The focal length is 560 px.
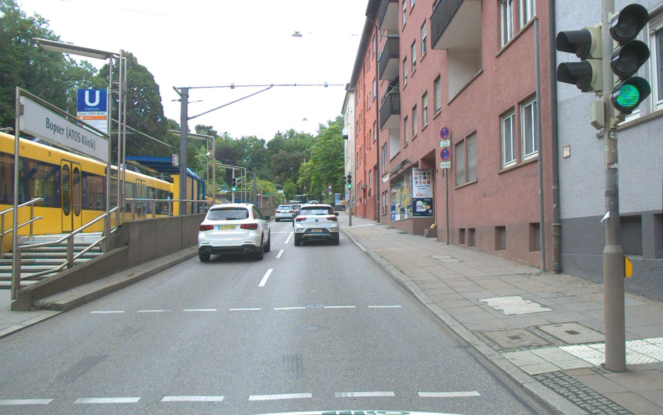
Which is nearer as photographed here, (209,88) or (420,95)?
(209,88)

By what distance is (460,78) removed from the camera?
18624 mm

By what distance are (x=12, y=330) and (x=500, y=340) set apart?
20.0 feet

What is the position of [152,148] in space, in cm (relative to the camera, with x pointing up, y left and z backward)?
(710, 2464, -7445)

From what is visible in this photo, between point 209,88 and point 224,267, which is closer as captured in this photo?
point 224,267

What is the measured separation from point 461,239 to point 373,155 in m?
23.7

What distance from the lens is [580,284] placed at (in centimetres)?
926

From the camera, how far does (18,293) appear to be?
8414mm

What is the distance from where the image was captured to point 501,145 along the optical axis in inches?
539

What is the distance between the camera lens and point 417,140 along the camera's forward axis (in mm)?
24090

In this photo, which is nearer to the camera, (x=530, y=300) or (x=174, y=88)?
(x=530, y=300)

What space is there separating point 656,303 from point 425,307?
3.17 metres

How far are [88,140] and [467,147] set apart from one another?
34.1ft

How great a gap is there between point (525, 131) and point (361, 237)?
511 inches

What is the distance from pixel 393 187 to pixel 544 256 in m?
20.8

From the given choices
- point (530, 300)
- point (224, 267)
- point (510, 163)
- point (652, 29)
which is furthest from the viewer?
point (224, 267)

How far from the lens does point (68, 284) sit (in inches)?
382

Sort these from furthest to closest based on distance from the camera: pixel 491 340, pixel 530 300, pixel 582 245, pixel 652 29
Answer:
pixel 582 245, pixel 530 300, pixel 491 340, pixel 652 29

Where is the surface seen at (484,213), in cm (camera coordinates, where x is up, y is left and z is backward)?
(-24, -396, -1497)

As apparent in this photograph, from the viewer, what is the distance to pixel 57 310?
838 centimetres

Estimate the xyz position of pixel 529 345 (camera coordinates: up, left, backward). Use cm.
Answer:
(-147, -210, -611)

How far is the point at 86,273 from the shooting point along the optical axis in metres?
10.5

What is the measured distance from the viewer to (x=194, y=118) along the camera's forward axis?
20.1 metres
